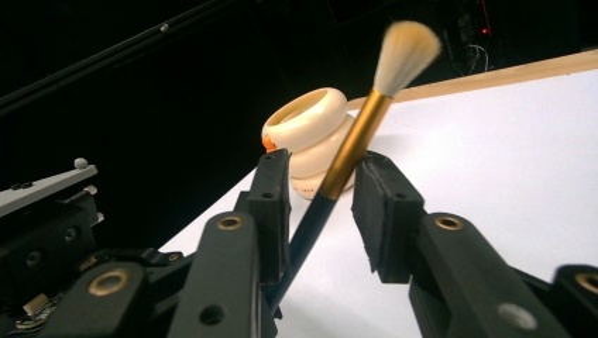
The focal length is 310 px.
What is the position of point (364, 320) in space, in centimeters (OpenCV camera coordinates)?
(4.2, 9.7, 19.5)

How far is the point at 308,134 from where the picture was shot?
0.301 m

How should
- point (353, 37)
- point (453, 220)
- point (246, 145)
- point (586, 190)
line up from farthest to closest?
point (353, 37), point (246, 145), point (586, 190), point (453, 220)

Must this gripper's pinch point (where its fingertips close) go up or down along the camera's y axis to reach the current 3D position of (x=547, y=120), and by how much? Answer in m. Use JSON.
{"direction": "up", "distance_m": 0.049}

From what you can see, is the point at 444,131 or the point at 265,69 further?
the point at 265,69

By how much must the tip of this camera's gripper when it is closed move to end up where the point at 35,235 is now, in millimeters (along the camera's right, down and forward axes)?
(-133, 25, 31)

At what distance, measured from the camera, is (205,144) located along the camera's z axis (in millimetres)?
1067

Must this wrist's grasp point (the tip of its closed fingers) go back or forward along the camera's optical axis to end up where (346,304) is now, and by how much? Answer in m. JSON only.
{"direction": "forward", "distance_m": 0.100}

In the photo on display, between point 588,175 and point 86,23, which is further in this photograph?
point 86,23

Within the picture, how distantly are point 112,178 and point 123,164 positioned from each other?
52 millimetres

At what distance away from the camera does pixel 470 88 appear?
1.398ft

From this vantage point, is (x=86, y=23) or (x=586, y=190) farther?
(x=86, y=23)

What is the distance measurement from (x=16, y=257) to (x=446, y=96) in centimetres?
43.7

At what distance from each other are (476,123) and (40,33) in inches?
40.71

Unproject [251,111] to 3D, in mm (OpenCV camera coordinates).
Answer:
(-178, -218, 1174)

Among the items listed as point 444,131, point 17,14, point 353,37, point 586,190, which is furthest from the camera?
point 353,37

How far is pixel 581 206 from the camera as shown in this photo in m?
0.185

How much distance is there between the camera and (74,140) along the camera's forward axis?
33.38 inches

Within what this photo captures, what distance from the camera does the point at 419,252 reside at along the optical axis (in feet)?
0.240

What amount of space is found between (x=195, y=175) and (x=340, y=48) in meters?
0.841

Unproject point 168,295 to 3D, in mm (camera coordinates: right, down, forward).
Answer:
(-29, 28, 68)

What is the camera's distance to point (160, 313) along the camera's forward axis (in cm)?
6.1

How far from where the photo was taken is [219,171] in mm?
1101

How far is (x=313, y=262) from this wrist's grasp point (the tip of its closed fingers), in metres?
0.170

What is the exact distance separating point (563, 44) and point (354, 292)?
1.556m

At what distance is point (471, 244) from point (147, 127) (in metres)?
1.033

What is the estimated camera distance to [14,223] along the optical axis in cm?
14.5
